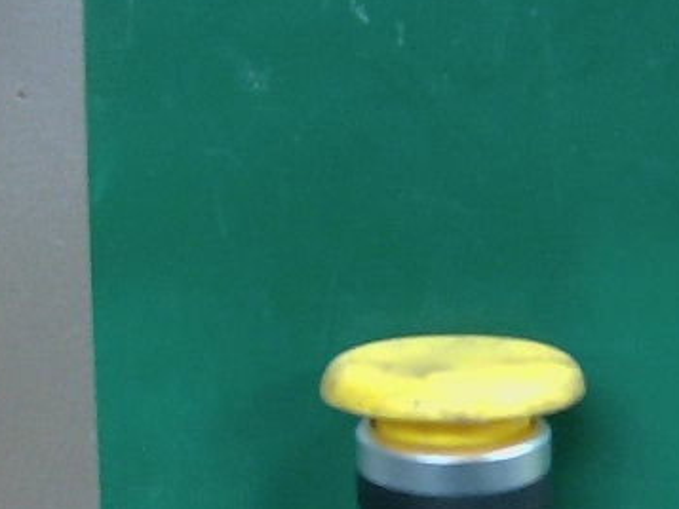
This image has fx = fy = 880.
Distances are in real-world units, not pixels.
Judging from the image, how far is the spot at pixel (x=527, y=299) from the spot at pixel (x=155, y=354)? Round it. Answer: 0.06 meters.
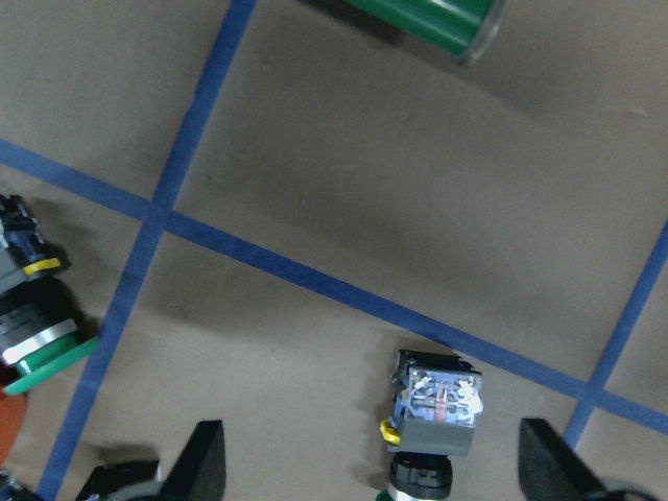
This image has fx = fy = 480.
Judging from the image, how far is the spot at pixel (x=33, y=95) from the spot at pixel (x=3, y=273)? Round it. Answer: 0.08 meters.
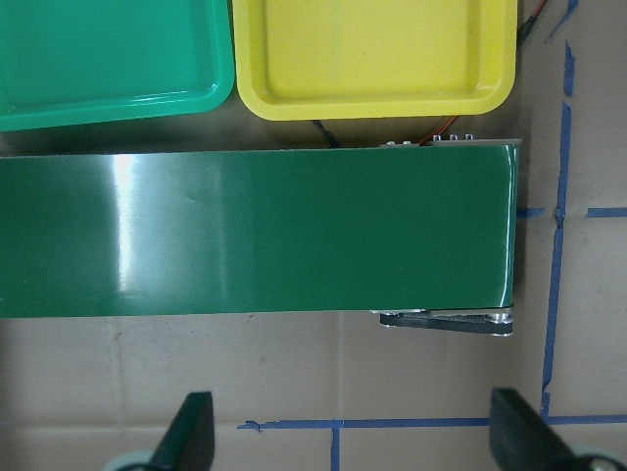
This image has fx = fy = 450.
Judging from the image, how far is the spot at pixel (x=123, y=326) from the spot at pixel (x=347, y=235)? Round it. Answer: 0.27 meters.
